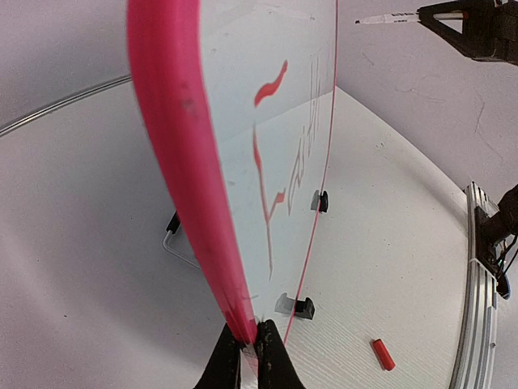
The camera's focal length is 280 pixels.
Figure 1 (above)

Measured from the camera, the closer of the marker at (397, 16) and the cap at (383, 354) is the marker.
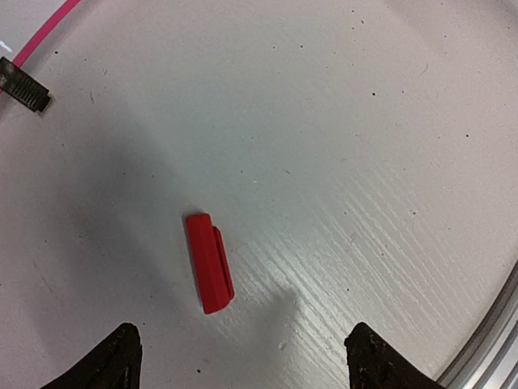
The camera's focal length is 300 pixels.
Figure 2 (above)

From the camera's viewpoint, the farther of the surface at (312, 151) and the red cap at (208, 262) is the surface at (312, 151).
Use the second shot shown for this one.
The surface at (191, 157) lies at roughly 13.6 centimetres from the camera.
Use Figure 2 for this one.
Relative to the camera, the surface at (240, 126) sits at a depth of 14.1 centimetres.
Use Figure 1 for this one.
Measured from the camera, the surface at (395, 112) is 65.7 centimetres away.
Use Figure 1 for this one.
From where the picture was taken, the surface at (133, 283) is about 24.1 centimetres away.
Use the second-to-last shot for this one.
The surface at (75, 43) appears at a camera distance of 33.1 centimetres.
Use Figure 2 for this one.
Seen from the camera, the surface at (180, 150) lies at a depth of 13.6 centimetres.
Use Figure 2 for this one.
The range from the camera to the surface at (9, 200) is 11.8 centimetres.
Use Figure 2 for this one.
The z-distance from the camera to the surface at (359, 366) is 8.4 centimetres.
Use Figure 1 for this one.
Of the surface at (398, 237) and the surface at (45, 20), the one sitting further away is the surface at (398, 237).
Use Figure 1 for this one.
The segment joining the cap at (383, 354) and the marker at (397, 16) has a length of 37.6 centimetres.
